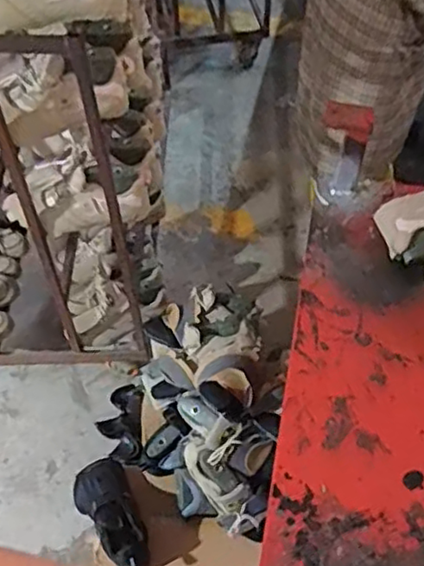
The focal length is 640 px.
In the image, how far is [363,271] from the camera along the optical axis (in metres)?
1.098

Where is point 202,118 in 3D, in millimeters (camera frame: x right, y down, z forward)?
(-30, -599, 2552)

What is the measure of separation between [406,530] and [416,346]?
304mm

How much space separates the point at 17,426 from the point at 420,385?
3.885 feet

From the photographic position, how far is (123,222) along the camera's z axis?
139.8 centimetres

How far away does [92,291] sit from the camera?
5.641 ft

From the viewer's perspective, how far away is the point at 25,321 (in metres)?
1.954

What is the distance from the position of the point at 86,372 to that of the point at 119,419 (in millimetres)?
191

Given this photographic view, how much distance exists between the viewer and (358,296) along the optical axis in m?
1.063

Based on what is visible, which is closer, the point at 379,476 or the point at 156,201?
the point at 379,476

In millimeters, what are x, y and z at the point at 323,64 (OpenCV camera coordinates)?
(273, -512, 1629)

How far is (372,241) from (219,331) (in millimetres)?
443

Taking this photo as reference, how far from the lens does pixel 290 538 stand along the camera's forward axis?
79.0cm

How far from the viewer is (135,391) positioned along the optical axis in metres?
1.749

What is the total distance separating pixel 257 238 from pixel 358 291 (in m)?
1.077

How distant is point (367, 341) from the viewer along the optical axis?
996 millimetres

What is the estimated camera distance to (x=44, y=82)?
120.3 centimetres

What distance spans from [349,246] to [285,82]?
69.72 inches

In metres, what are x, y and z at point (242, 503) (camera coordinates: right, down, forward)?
(0.061, 0.448, 1.230)
